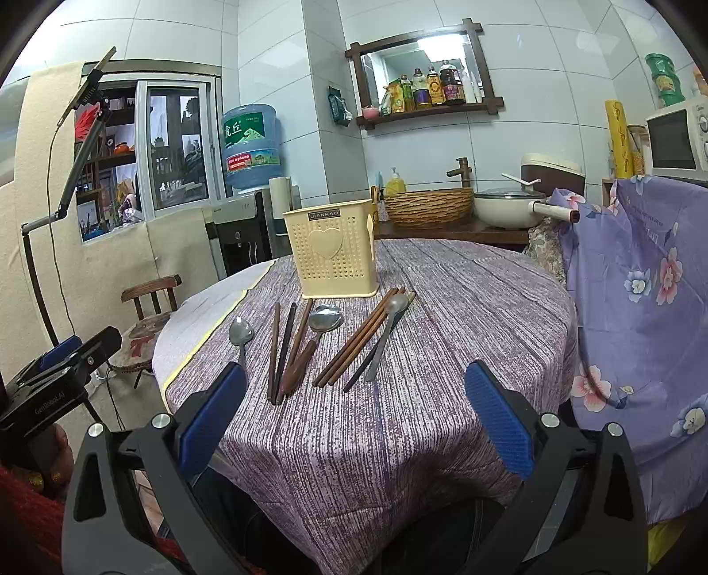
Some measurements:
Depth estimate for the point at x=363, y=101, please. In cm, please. Estimated at 124 centimetres.
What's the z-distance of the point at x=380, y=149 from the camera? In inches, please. Its depth is about 52 inches.
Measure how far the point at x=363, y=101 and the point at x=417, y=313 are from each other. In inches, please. 54 inches or so.
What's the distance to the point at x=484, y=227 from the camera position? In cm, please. 89 centimetres or so.
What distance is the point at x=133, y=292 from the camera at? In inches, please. I'd say 29 inches.
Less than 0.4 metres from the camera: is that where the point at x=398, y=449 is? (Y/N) Y.
